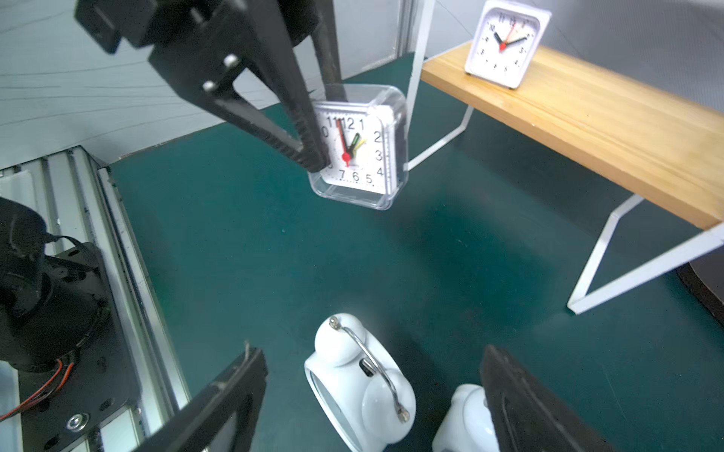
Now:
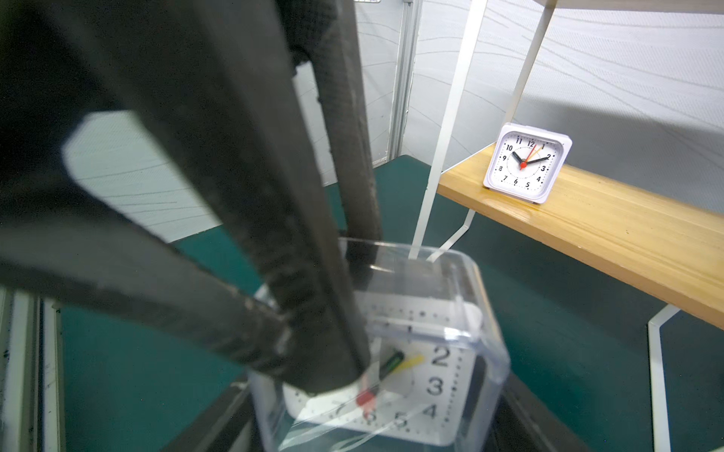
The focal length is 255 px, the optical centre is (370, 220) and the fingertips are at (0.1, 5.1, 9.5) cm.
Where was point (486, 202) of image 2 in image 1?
[466, 89]
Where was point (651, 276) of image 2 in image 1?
[588, 150]
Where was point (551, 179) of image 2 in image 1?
[526, 62]
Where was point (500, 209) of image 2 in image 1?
[478, 95]
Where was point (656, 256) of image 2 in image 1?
[601, 134]
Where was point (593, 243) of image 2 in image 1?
[549, 122]
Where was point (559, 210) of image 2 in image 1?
[532, 96]
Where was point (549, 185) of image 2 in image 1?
[524, 69]
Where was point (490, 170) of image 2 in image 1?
[471, 54]
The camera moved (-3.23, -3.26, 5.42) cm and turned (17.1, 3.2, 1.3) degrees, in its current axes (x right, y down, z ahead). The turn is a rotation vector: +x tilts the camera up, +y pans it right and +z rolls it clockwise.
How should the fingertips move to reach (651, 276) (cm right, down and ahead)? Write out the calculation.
In image 1: (588, 150)
Lens distortion: small
With the camera's turn undone = (588, 150) rotated by (-17.1, -3.2, -1.3) degrees = (557, 225)
Parallax in x = 557 - 651 = -94 px
Pixels from centre = 557 - 370 = 187 px
Depth = (focal length * move right - pixels from centre * move ahead) / parallax = (255 * (-3.23) - 187 * 5.42) / (-94) = (-823.65 - 1013.54) / (-94) = -1837.19 / (-94) = 19.5 cm
Right of the camera ≈ 21.6 cm
Down from the camera ≈ 4.1 cm
From the fingertips = (right, down, depth) - fingertips = (21.6, 4.1, 19.5) - (0.1, 5.1, 9.5) = (21.5, -1.0, 10.0) cm
Between the fingers? no
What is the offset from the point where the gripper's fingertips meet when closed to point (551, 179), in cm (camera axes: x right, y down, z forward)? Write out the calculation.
In image 1: (526, 62)
Lens distortion: small
With the camera's turn undone = (526, 62) rotated by (-17.1, -3.2, -1.3) degrees = (488, 153)
Parallax in x = 488 - 551 = -63 px
Pixels from centre = 488 - 370 = 118 px
Depth = (focal length * move right - pixels from centre * move ahead) / parallax = (255 * (-3.23) - 118 * 5.42) / (-63) = (-823.65 - 639.56) / (-63) = -1463.21 / (-63) = 23.2 cm
Right of the camera ≈ 16.5 cm
Down from the camera ≈ -3.4 cm
From the fingertips = (right, down, depth) - fingertips = (16.5, -3.4, 23.2) - (0.1, 5.1, 9.5) = (16.4, -8.5, 13.7) cm
Between the fingers? no
